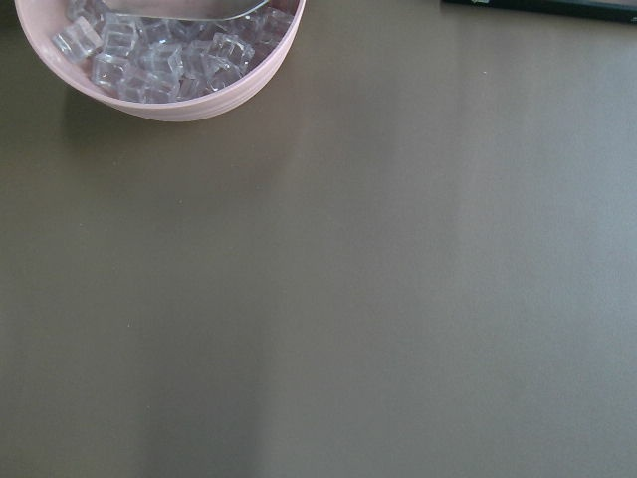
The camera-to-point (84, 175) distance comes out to 0.383 m.
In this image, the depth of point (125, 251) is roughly 0.375 m.
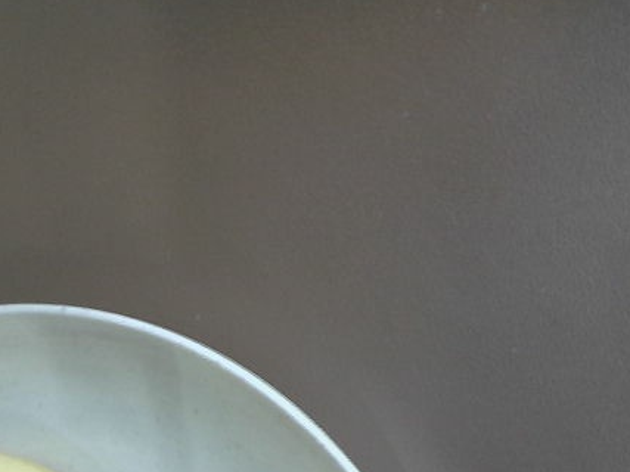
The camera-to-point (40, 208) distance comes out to 0.194 m.
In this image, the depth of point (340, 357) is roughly 0.181 m.
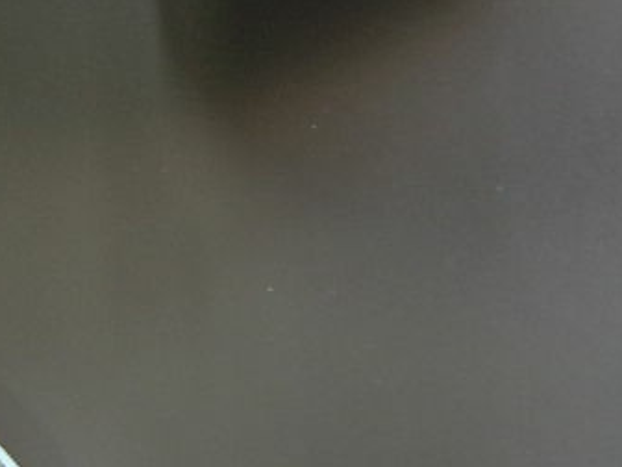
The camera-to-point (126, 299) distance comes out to 0.304 m.
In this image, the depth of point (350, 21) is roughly 0.305 m.
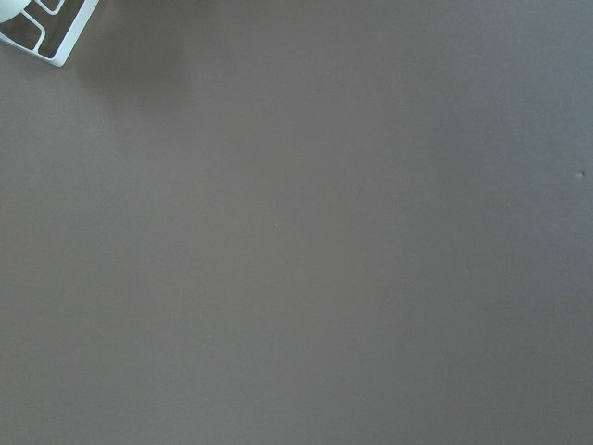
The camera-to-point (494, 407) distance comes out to 0.342 m.
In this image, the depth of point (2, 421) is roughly 0.395 m.
